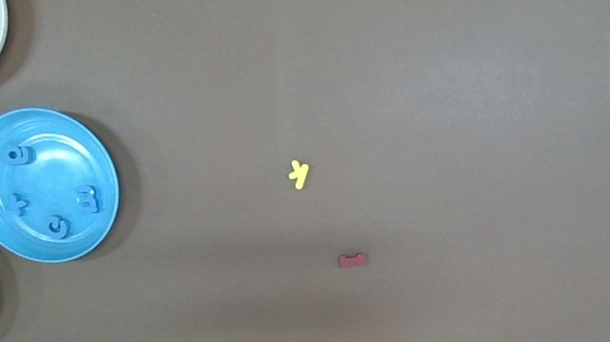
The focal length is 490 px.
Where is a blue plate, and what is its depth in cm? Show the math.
Location: (43, 173)
Edge pixels: (45, 110), (45, 261)
Span in the image = 261 - 110 = 151 px
True span ≈ 19.7 cm
Depth = focal length · true span / span in the image = 490 · 19.7 / 151 = 63.9 cm
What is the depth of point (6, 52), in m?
0.618
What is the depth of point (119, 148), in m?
0.636
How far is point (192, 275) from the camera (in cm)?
66.5
